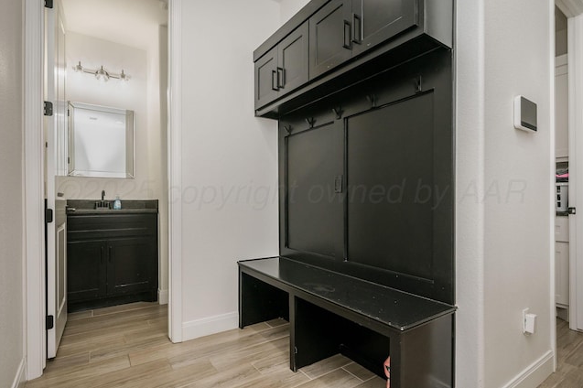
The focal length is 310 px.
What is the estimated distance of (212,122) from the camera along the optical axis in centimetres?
250

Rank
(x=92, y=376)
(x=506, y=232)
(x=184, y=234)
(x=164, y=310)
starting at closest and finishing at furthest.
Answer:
(x=506, y=232) → (x=92, y=376) → (x=184, y=234) → (x=164, y=310)

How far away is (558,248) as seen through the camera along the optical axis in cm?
263

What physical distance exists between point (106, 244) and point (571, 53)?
4.49 metres

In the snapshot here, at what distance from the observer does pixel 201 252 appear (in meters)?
2.43

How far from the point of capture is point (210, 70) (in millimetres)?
2487

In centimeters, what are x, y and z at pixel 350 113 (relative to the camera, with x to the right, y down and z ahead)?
(39, -54, 204)

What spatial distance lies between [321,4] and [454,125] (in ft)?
3.61

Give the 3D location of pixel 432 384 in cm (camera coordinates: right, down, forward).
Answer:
(62, 85, 136)

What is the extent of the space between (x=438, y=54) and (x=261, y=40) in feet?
5.79

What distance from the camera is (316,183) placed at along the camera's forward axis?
7.81 ft

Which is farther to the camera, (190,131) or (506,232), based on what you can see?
(190,131)

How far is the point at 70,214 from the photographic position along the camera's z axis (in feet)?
9.60

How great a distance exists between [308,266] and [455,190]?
1256 millimetres

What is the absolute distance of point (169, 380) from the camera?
5.87ft

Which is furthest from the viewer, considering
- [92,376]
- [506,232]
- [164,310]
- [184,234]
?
[164,310]

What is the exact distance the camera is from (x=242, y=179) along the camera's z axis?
264 cm

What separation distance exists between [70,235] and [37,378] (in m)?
1.44

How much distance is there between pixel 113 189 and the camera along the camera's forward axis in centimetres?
369

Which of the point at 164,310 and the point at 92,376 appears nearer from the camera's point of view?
the point at 92,376

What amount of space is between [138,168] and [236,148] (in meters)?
1.89

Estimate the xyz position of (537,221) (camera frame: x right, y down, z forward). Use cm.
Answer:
(140, 16, 175)
